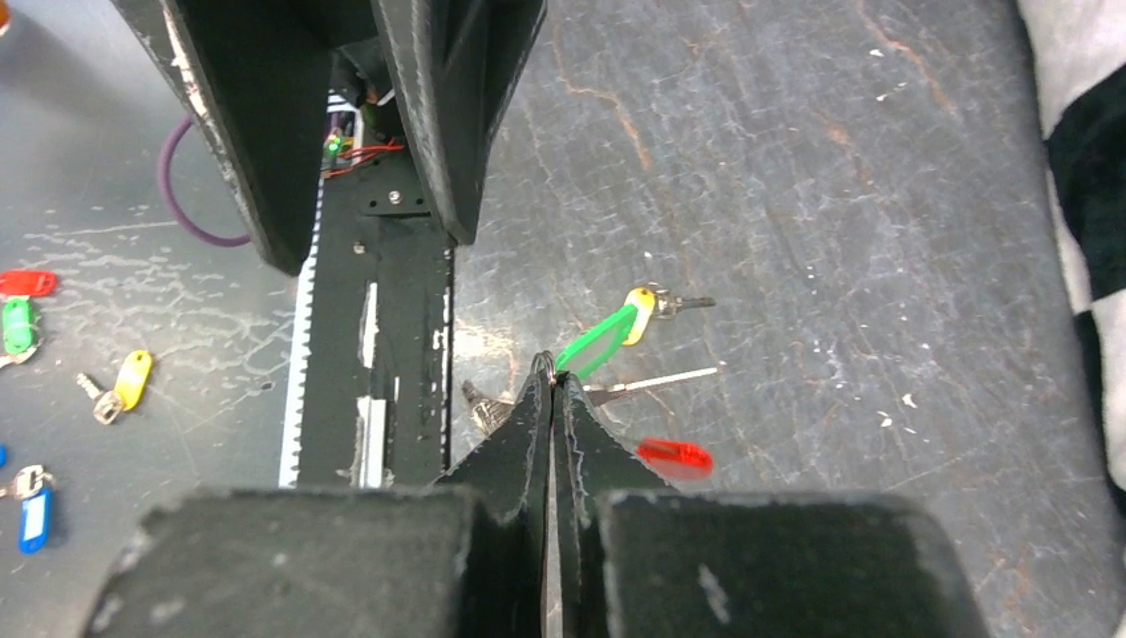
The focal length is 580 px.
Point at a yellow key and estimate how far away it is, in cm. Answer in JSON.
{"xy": [138, 362], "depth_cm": 46.2}
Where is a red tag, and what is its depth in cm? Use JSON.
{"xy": [44, 279], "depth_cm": 48.4}
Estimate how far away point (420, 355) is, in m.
0.458
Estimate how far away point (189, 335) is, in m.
0.469
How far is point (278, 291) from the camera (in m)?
0.476
